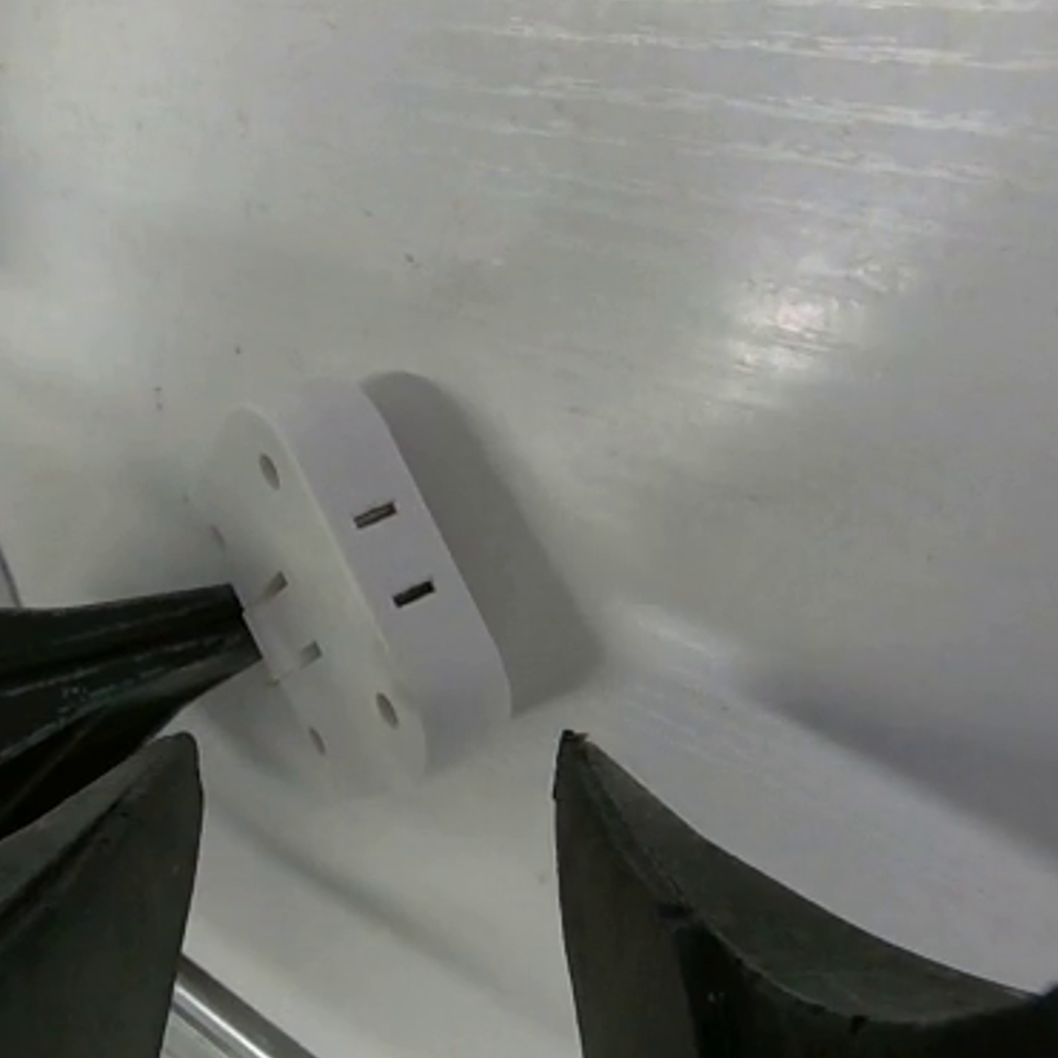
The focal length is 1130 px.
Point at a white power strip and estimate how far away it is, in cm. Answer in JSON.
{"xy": [380, 654], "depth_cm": 16.6}
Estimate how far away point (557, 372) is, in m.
0.158
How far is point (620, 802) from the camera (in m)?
0.115
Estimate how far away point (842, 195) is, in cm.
12.2
